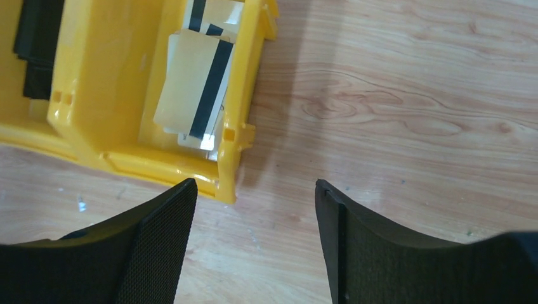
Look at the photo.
<question>Looking at the image, how far left or right of the fingertips is the yellow plastic three-compartment bin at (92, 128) in cm? No need to be exact.</question>
<answer>Left: 12 cm</answer>
<question>Along the approach vector, what's the offset from the TCP to the yellow plastic three-compartment bin in cm? No need to be exact.</question>
<answer>Approximately 6 cm</answer>
